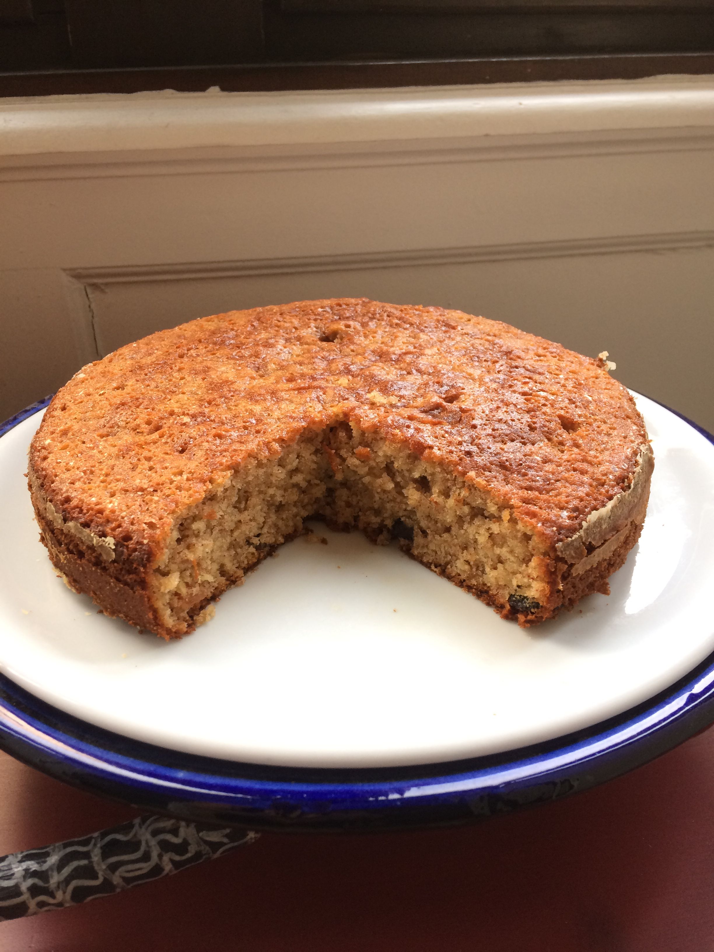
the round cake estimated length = 20.3 centimeters
